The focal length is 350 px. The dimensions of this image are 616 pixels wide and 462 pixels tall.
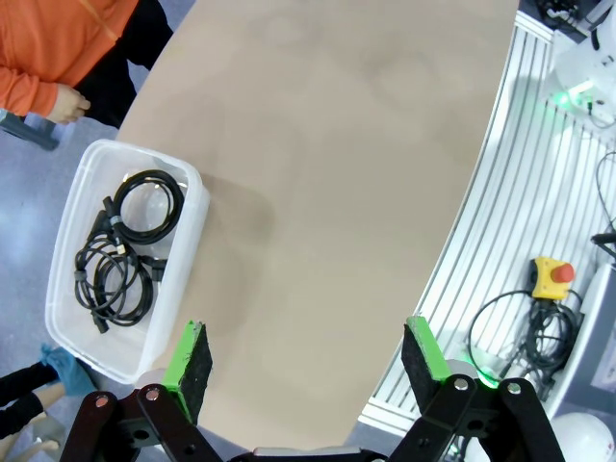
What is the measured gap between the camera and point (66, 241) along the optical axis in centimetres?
45.5

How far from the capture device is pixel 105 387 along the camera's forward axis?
4.901 feet

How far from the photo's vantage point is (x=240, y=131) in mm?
543

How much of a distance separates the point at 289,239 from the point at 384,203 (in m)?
0.15

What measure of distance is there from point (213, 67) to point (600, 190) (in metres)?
0.89

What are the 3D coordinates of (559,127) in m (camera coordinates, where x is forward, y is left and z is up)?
(0.629, -0.587, 0.256)

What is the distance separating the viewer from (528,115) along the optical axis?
0.64 m

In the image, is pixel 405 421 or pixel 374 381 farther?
pixel 405 421

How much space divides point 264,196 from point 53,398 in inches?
61.12

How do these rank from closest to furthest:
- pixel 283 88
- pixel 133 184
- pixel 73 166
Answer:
pixel 133 184 → pixel 283 88 → pixel 73 166

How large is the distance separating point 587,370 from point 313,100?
2.610 feet

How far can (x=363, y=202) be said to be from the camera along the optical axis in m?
0.52

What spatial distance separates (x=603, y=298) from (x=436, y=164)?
0.51m

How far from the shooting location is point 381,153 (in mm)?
521

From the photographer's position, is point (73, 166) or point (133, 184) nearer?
point (133, 184)

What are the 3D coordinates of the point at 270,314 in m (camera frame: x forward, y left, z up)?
(0.530, 0.055, -0.118)

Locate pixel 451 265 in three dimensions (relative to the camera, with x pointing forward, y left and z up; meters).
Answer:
(0.646, -0.287, -0.053)

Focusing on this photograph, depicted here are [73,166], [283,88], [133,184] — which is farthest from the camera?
[73,166]

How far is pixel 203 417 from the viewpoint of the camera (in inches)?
21.08

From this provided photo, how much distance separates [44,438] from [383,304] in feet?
7.92

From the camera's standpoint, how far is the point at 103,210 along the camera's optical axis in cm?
50.9

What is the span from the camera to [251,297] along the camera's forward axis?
53.3cm
